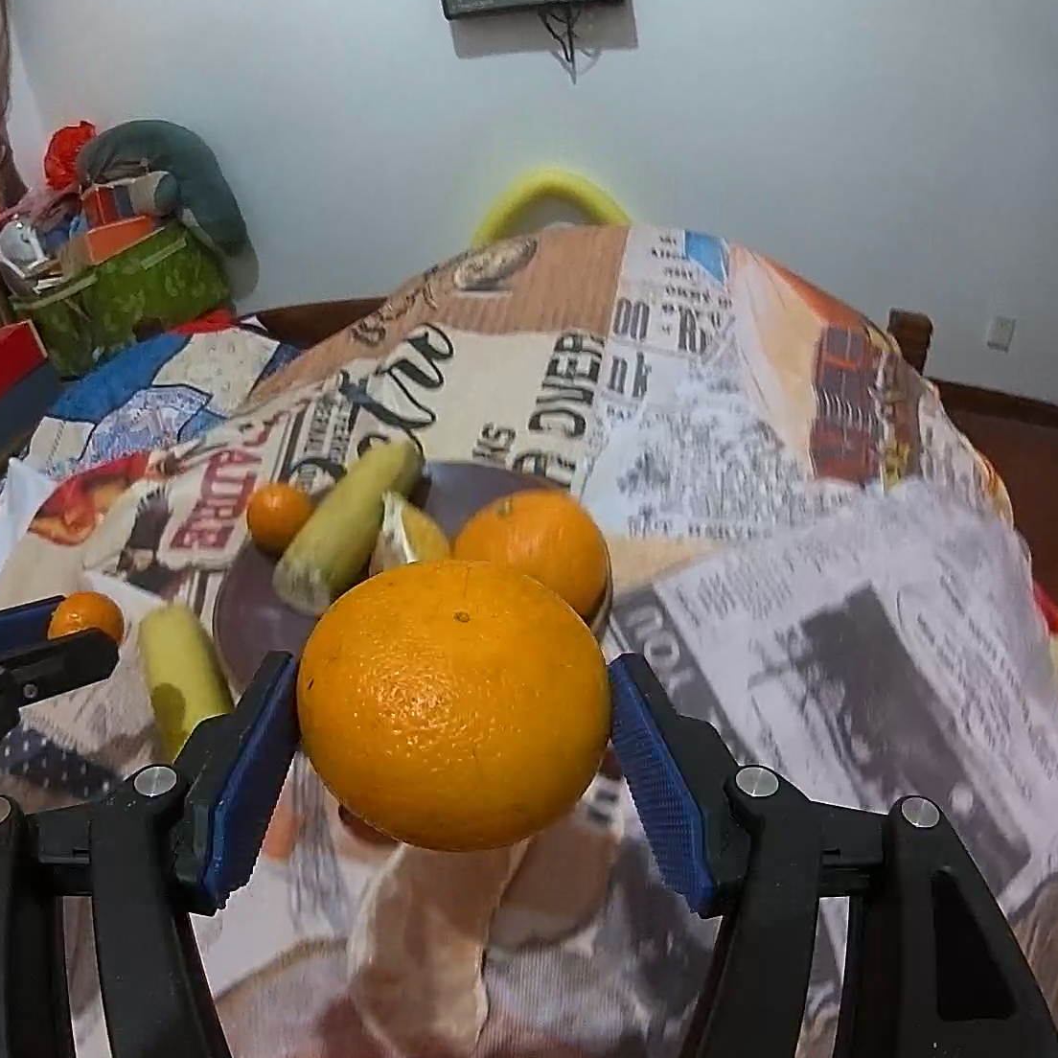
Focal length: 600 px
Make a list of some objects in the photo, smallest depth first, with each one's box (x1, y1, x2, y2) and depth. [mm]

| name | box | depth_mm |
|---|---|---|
| dark purple plate | [213, 462, 552, 697] | 286 |
| red plastic bag | [44, 121, 98, 191] | 1354 |
| green storage bag | [14, 224, 232, 377] | 1424 |

